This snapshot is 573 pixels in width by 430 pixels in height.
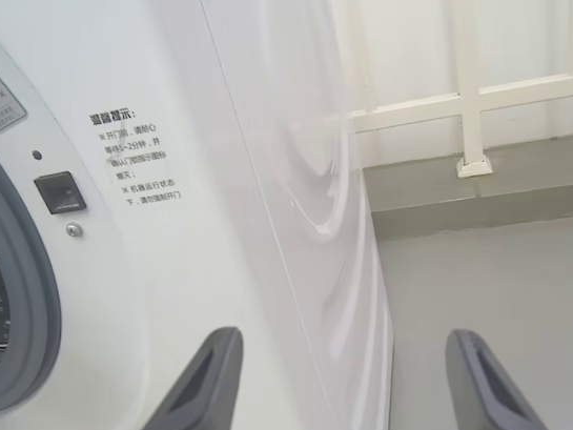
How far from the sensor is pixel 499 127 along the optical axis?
125.0cm

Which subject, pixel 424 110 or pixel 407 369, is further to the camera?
pixel 424 110

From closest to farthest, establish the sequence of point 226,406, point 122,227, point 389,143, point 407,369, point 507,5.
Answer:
point 226,406
point 122,227
point 407,369
point 507,5
point 389,143

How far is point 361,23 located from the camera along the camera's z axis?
1.135 m

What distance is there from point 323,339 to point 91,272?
0.552ft

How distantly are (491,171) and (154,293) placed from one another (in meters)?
1.014

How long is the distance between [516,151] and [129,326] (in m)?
1.127

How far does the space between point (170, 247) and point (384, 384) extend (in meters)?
0.478

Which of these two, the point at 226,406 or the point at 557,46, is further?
the point at 557,46

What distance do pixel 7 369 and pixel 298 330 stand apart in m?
0.214

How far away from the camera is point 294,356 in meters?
0.317

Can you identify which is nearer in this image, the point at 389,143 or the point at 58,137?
the point at 58,137

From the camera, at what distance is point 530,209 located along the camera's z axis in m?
1.038

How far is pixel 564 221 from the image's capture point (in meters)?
1.021

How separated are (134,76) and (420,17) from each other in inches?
38.66

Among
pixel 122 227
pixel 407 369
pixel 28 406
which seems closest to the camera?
pixel 122 227

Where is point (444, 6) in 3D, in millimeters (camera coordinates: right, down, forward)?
(314, -409, 1079)

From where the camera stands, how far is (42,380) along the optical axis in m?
0.376

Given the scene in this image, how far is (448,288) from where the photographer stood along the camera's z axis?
0.921m

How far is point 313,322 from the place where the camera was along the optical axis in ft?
1.202

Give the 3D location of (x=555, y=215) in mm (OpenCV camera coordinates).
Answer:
(548, -2, 1027)

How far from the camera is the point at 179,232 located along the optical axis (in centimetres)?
27.0

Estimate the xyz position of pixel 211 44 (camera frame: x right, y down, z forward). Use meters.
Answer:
(-0.036, -0.081, 0.269)
